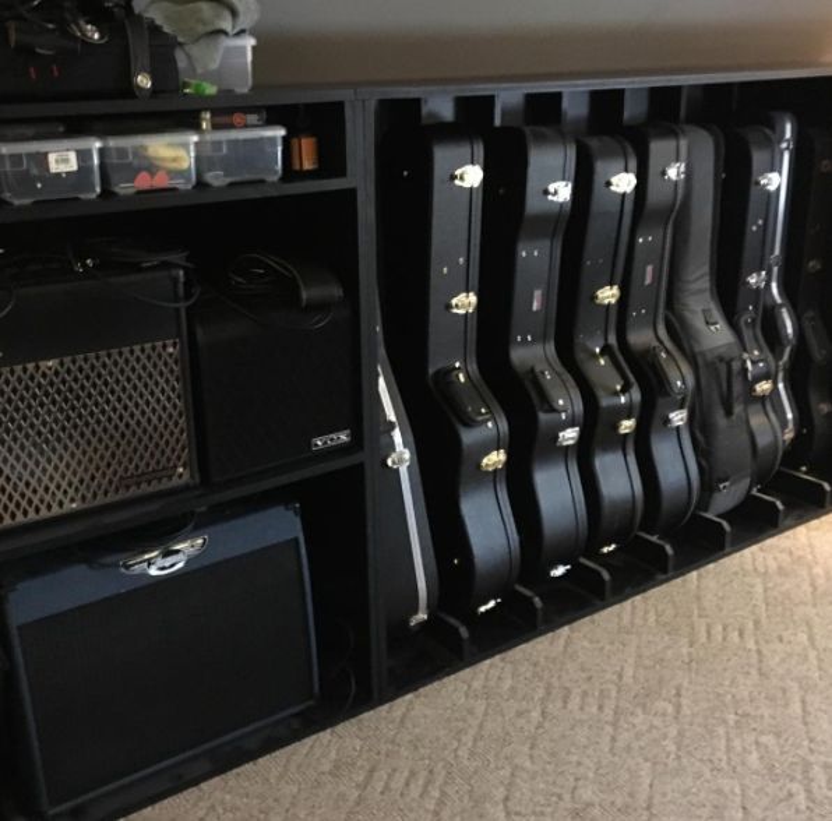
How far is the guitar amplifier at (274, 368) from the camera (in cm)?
169.1
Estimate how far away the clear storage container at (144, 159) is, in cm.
147.1
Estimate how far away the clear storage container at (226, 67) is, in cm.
157.1
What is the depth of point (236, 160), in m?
1.56
